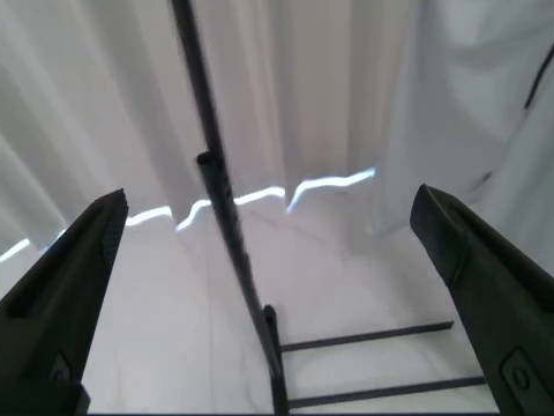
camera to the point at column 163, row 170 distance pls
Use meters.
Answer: Roughly 1.199 meters.
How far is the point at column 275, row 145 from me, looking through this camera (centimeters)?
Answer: Roughly 121.8 centimeters.
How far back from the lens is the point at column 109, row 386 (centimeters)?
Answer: Roughly 97.8 centimeters.
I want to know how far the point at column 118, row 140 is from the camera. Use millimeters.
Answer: Roughly 1117 millimeters.
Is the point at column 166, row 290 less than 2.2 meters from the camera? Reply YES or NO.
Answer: YES.
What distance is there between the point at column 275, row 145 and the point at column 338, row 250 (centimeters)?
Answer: Roughly 39.3 centimeters.
